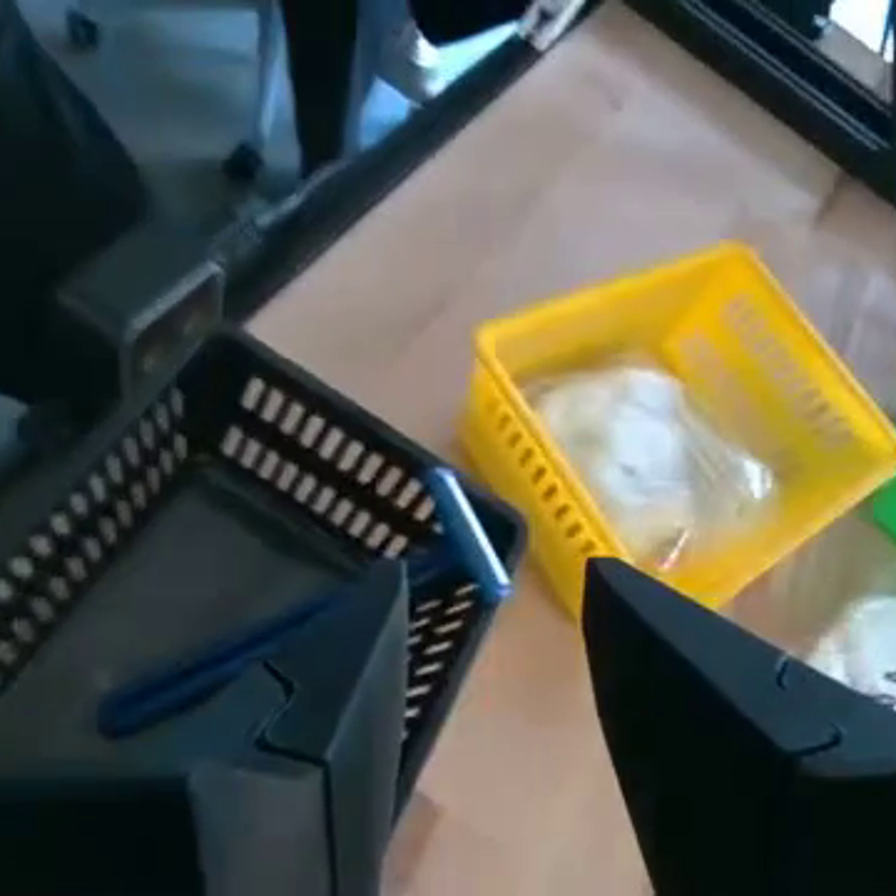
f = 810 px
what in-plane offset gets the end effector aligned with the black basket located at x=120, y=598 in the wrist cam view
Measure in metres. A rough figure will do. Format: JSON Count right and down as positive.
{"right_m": -0.10, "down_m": 0.07}
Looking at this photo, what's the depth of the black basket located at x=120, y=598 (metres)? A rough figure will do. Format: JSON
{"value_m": 0.24}
